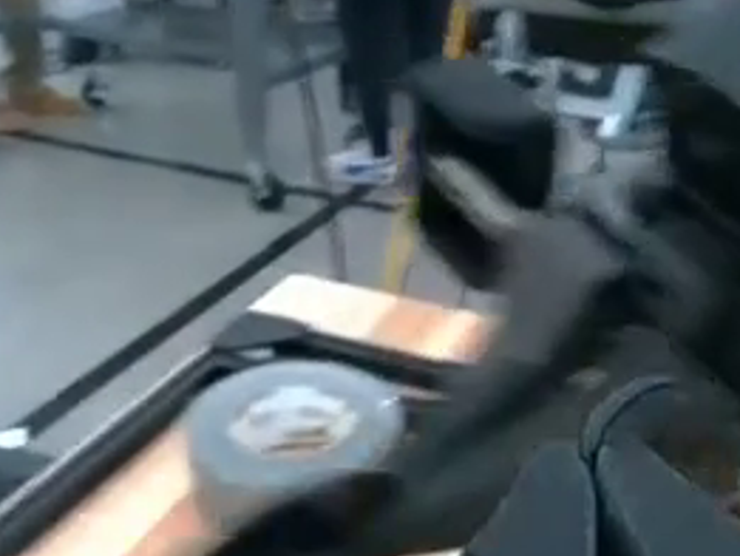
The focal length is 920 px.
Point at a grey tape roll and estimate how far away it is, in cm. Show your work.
Position in the image: (296, 424)
Opposite edges: (194, 469), (389, 383)
Size in pixels = √((389 − 194)² + (469 − 383)²) = 213 px
Real size ≈ 13.8 cm
Distance from the camera = focal length × real size ÷ size in pixels = 920 × 13.8 ÷ 213 = 59.6 cm
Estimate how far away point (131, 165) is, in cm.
296.0
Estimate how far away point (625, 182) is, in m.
0.221
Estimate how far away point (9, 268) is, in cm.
234.6
